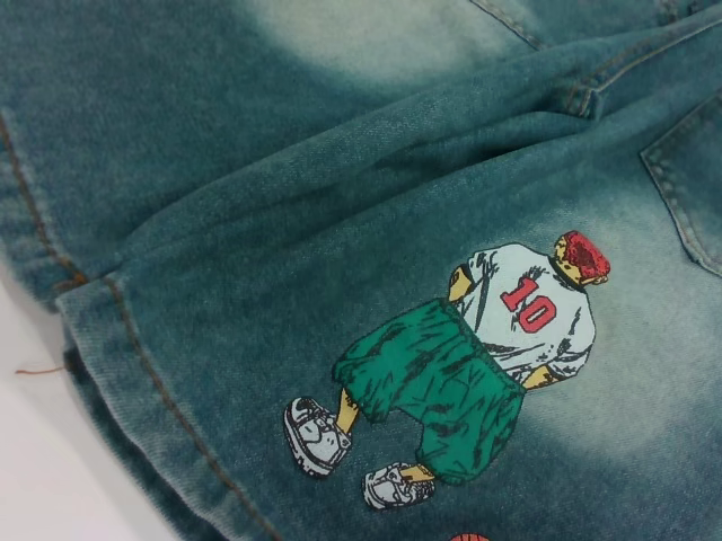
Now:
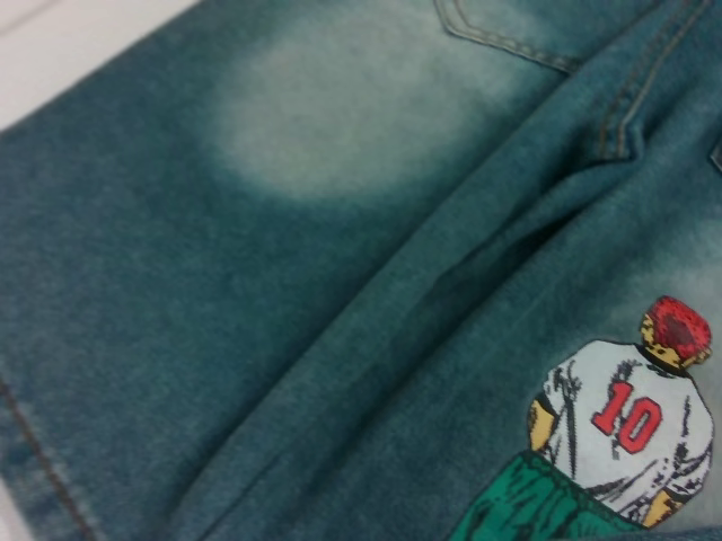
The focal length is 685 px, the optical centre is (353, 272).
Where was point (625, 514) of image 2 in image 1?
[510, 373]
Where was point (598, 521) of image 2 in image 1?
[487, 369]
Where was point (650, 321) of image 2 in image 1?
[564, 242]
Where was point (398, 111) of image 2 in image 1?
[405, 29]
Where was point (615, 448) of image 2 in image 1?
[514, 322]
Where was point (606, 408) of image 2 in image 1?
[514, 292]
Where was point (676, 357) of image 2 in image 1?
[578, 275]
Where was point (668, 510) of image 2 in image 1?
[545, 381]
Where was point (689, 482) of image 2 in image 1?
[567, 368]
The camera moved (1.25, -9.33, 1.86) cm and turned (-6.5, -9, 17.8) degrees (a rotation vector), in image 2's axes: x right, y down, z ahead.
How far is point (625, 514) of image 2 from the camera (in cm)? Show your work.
In image 1: (510, 373)
Lens distortion: small
Corrected for the turn = (510, 373) rotated by (6.5, 9, -17.8) degrees = (638, 227)
Disparity in y = 227 − 514 = -287 px
Pixels from centre = 227 − 272 = -45 px
Depth = (focal length × move down − pixels from centre × move ahead) ÷ disparity = (685 × (-9.33) − (-45) × 1.86) ÷ (-287) = (-6391.05 − (-83.7)) ÷ (-287) = -6307.35 ÷ (-287) = 22.0 cm
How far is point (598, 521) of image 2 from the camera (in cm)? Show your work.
In image 1: (487, 369)
Lens distortion: small
Corrected for the turn = (487, 369) rotated by (6.5, 9, -17.8) degrees = (613, 230)
Disparity in y = 230 − 521 = -291 px
Pixels from centre = 230 − 272 = -42 px
Depth = (focal length × move down − pixels from centre × move ahead) ÷ disparity = (685 × (-9.33) − (-42) × 1.86) ÷ (-291) = (-6391.05 − (-78.12)) ÷ (-291) = -6312.93 ÷ (-291) = 21.7 cm
